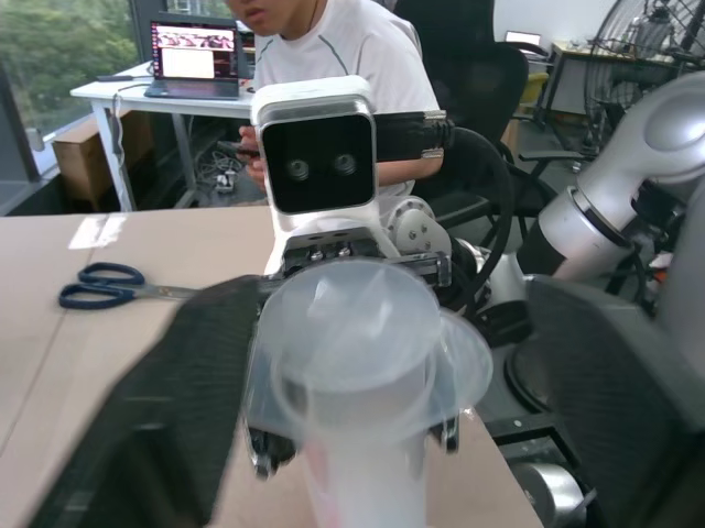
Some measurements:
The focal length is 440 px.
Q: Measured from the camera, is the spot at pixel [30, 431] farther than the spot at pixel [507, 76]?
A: No
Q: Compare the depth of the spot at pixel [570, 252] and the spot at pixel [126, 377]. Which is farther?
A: The spot at pixel [570, 252]
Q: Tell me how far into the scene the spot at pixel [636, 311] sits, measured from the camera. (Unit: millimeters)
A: 75 millimeters
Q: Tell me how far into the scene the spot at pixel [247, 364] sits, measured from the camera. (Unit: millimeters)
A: 89 millimeters
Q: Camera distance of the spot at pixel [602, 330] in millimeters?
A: 74 millimeters
